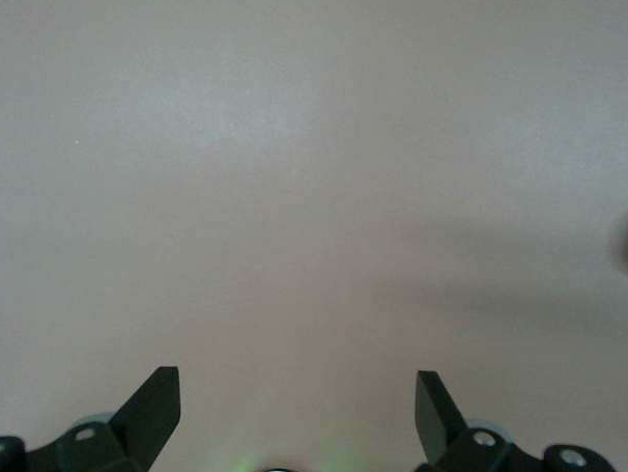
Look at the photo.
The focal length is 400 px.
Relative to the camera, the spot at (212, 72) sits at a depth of 23.7in.
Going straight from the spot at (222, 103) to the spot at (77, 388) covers 21.7in.
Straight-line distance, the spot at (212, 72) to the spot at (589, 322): 27.2in.
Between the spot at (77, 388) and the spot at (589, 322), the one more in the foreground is the spot at (589, 322).
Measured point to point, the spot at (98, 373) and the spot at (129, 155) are 15.0in apart.
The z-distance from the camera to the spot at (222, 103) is 23.9in.
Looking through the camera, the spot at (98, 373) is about 27.4in away.
